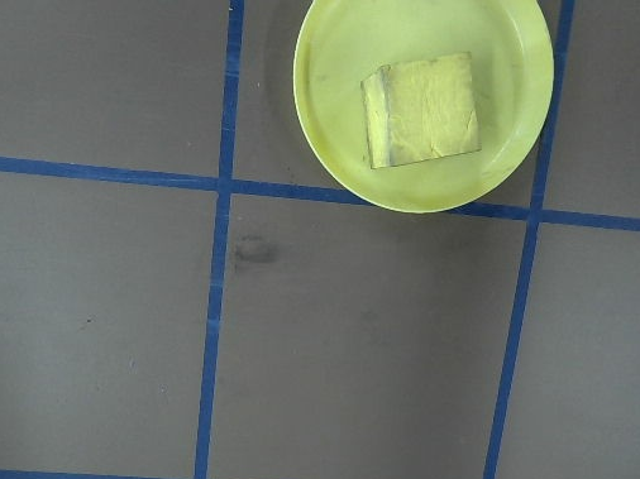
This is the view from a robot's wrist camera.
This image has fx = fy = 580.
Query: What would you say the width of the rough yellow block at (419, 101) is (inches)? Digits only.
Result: 2.7
